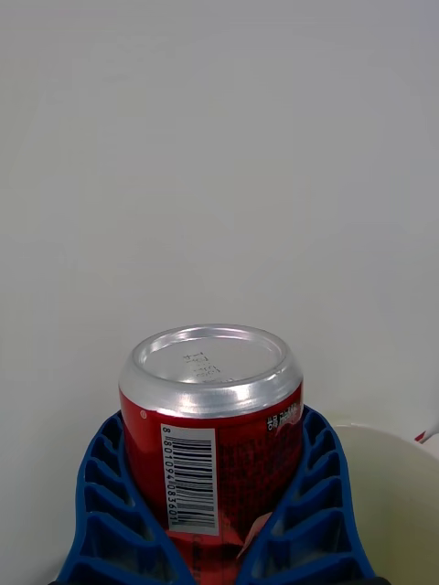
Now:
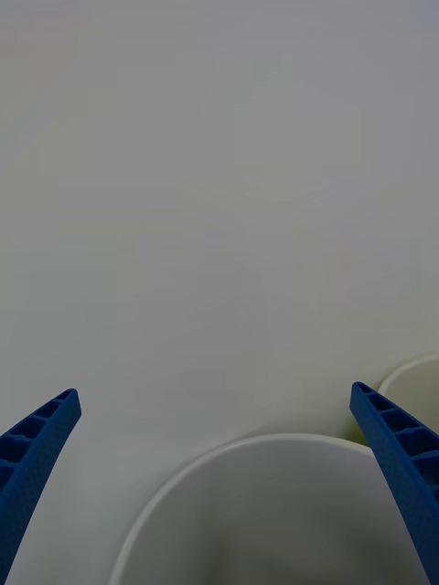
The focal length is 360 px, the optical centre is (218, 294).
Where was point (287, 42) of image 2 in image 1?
[226, 148]
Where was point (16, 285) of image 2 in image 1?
out of view
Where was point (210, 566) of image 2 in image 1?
out of view
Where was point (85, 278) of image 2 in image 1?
out of view
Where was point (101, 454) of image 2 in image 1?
out of view
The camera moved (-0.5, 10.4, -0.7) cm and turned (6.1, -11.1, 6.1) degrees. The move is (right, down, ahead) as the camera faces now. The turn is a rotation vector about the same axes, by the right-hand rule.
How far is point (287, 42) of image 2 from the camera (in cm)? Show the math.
Match in image 1: (226, 148)
Lens distortion: small
Corrected for the turn = (226, 148) rotated by (-6.1, 11.1, -6.1) degrees = (282, 185)
Parallax in y = 185 - 42 = 143 px
Pixels from centre = 185 - 294 = -109 px
Depth = (focal length × move down - pixels from centre × move ahead) / parallax = (360 × 10.4 - (-109) × (-0.7)) / 143 = (3744 - 76.3) / 143 = 3667.7 / 143 = 25.6 cm
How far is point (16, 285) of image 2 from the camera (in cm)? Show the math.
Match in image 1: out of view, so can't triangulate
Estimated depth ≈ 20.0 cm
